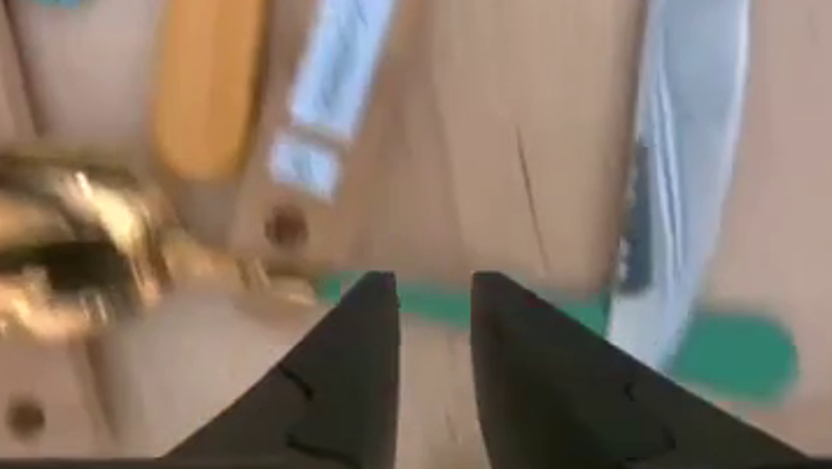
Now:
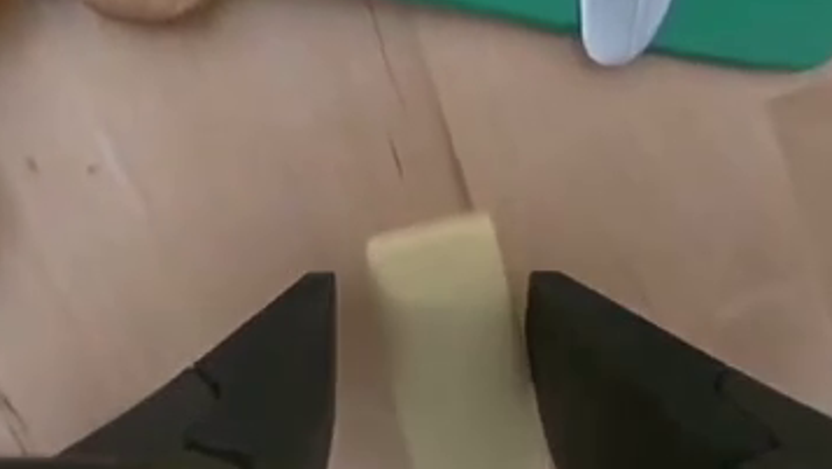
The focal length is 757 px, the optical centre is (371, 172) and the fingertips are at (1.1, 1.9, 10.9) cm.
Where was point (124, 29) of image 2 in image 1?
[262, 324]
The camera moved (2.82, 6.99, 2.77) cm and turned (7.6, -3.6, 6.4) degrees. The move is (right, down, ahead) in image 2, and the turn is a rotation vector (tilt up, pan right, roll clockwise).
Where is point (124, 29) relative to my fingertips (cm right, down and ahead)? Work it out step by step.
In image 1: (262, 324)
Lens distortion: small
Corrected for the turn = (262, 324) rotated by (-7.6, 3.6, -6.4) degrees = (331, 439)
Shift in y = 439 − 29 = 410 px
Pixels from centre = 439 − 172 = 267 px
Depth = (focal length × move down − pixels from centre × move ahead) ÷ shift = (757 × 6.99 − 267 × 2.77) ÷ 410 = (5291.43 − 739.59) ÷ 410 = 4551.84 ÷ 410 = 11.1 cm
Right of the camera = (x − centre x) × depth ÷ focal length = (124 − 371) × 11.1 ÷ 757 = -3.6 cm
Down from the camera = (y − centre y) × depth ÷ focal length = (29 − 172) × 11.1 ÷ 757 = -2.1 cm
From the fingertips = (right, down, depth) − fingertips = (-3.6, -2.1, 11.1) − (1.1, 1.9, 10.9) = (-4.7, -4.0, 0.2) cm
Between the fingers? no
